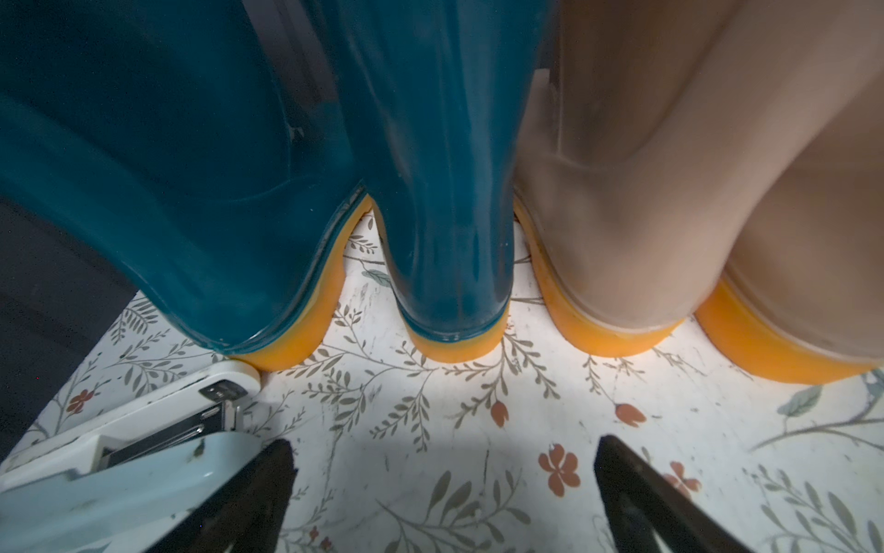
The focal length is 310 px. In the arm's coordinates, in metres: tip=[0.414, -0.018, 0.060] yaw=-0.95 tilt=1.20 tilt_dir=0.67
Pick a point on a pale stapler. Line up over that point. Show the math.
Pale stapler: pixel (119, 445)
Going straight down, the gripper lands at: (456, 481)
Offset right in the image ≈ -0.146 m
Offset up in the image ≈ 0.013 m
Image right, in the arm's axes = (cos(yaw), sin(yaw)) = (cos(-0.95), sin(-0.95)) = (0.582, -0.813)
Image up, in the arm's axes = (-sin(yaw), cos(yaw)) = (0.813, 0.582)
Move = offset right * image right + offset up * image up = -0.146 * (0.582, -0.813) + 0.013 * (0.813, 0.582) = (-0.074, 0.126) m
Goal = tip + move = (0.414, -0.018) + (-0.074, 0.126) = (0.340, 0.108) m
Length of the move = sqrt((-0.074)^2 + 0.126^2) = 0.146 m
Lined up already (within 0.02 m)? 0.146 >= 0.02, so no
